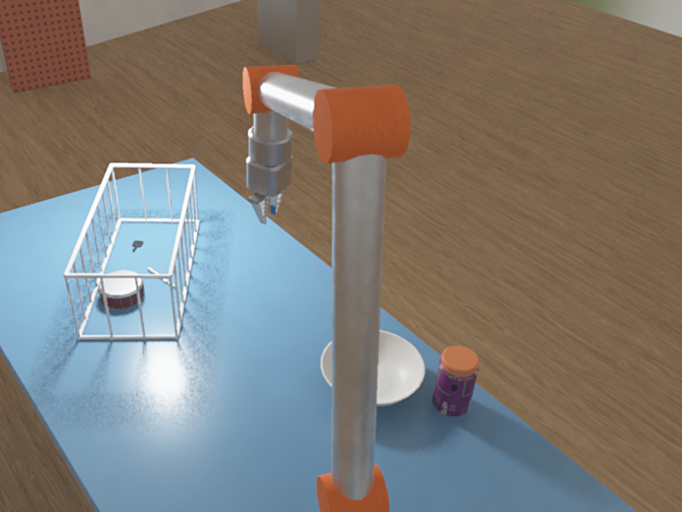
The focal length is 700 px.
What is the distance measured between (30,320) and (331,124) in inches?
37.15

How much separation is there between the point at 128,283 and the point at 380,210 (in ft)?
2.751

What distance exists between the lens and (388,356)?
1.266 m

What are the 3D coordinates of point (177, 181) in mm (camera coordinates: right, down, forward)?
(-411, -187, 1753)

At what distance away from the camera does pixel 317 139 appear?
65.0 cm

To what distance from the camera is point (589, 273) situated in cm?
256.2

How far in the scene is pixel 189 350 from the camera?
4.163ft

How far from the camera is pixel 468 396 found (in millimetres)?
1149

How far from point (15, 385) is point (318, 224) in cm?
122.1

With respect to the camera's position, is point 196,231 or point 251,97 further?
point 196,231

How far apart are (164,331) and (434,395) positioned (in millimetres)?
515

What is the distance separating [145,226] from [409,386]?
2.431 feet

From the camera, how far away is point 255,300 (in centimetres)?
139.5

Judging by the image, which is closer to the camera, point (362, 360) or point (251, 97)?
point (362, 360)

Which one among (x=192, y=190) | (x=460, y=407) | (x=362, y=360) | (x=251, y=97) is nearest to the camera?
(x=362, y=360)

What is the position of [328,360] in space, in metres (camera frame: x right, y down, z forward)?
(-0.022, 0.183, 1.225)

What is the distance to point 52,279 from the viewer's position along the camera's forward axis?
1.411 meters

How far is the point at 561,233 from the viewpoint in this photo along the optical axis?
2.776 m

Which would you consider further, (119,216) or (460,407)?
(119,216)

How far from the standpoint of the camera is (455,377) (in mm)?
1121

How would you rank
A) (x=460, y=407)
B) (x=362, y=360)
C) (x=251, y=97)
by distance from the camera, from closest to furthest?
(x=362, y=360), (x=251, y=97), (x=460, y=407)

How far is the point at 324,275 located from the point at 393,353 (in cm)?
28.0

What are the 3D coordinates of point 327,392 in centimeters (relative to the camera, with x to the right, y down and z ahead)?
(-2.4, 23.6, 120.5)
